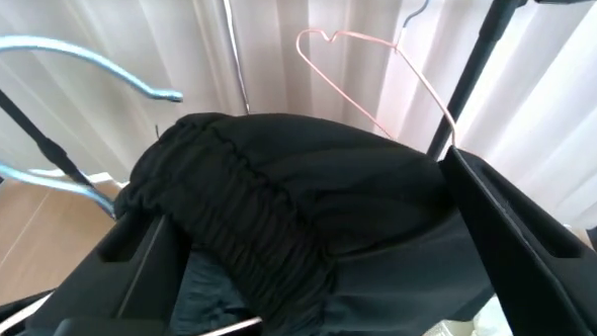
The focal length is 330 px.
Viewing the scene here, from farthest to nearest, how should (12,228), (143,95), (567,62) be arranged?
(12,228)
(143,95)
(567,62)

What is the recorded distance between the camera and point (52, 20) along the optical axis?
88.8 cm

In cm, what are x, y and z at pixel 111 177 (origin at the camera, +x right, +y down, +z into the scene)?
(-90.6, 4.7, 156.9)

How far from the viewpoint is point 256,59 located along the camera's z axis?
917 mm

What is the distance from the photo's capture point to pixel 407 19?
75.6 cm

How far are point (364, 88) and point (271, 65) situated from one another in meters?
0.276

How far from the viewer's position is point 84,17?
34.07 inches

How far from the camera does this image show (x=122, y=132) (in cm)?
124.4

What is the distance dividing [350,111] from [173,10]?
56.9 cm

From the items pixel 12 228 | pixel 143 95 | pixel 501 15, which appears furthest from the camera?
pixel 12 228

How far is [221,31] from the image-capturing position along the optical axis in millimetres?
859

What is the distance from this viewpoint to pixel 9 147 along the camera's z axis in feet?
4.802

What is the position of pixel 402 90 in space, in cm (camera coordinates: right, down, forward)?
(30.3, -22.7, 95.8)

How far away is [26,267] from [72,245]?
18.9 cm

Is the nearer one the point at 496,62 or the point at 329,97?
the point at 496,62

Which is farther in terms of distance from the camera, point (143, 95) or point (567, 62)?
point (143, 95)

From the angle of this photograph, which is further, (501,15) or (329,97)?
(329,97)

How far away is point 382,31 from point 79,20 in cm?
80.3

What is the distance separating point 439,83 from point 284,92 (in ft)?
1.480

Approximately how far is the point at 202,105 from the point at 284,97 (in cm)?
27.0

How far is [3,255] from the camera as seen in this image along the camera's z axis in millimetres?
1435

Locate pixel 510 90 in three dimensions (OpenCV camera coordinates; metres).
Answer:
(0.581, -0.213, 0.884)

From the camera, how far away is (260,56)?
91.1cm
